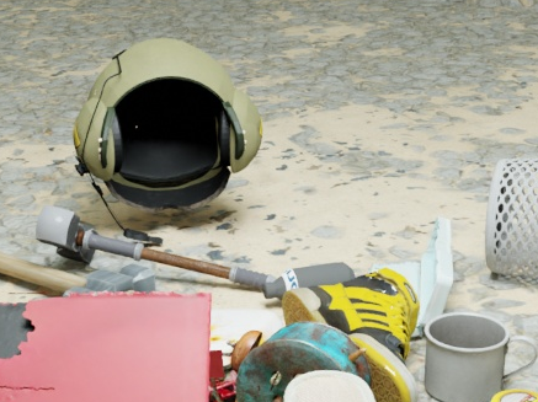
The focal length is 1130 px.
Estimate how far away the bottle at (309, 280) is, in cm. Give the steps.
Edge pixels: (263, 291), (351, 268)
Real size: about 10.9 cm
Apparent size = sqrt((351 - 263)^2 + (291 - 268)^2) = 91 px
Depth = focal length * real size / apparent size = 1130 * 10.9 / 91 = 135.4 cm
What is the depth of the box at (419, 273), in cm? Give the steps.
Edge pixels: (447, 218), (415, 336)
Real size: about 14.5 cm
Apparent size = sqrt((447 - 415)^2 + (336 - 218)^2) = 122 px
Depth = focal length * real size / apparent size = 1130 * 14.5 / 122 = 134.3 cm
